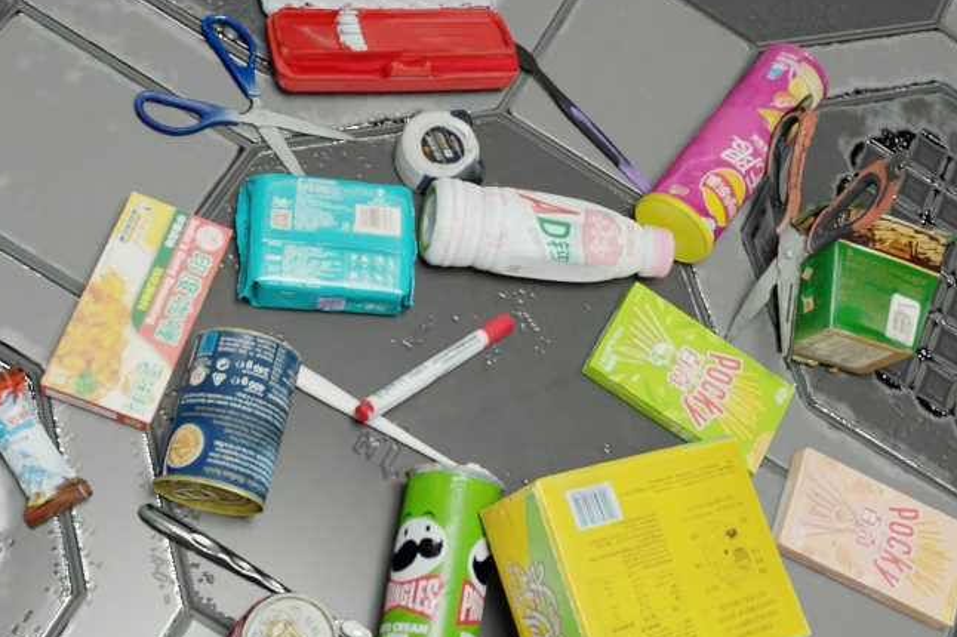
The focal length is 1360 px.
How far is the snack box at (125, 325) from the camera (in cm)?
95.6
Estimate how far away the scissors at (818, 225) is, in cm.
106.9
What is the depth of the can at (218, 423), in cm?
92.2
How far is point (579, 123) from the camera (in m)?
1.136
